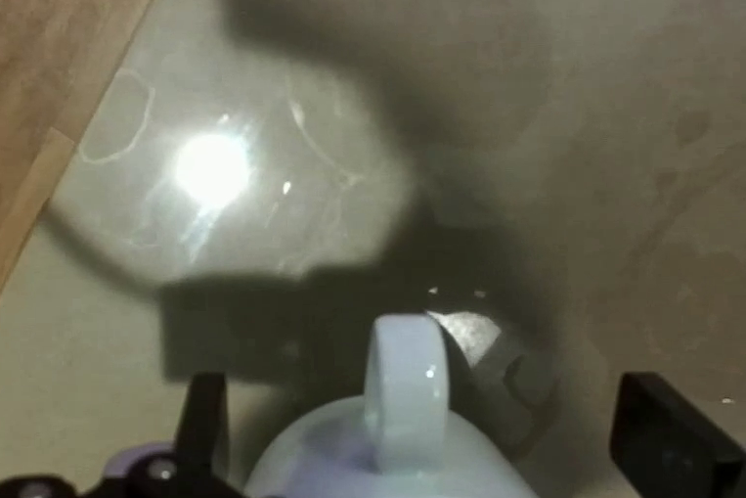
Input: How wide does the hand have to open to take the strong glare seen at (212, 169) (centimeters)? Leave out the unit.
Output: 2.0
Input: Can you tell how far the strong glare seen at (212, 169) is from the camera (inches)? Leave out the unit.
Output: 7.1
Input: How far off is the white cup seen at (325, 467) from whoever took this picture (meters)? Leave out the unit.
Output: 0.157
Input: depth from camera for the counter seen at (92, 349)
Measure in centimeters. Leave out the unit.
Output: 19.7
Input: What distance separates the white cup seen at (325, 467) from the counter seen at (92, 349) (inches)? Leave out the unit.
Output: 3.1
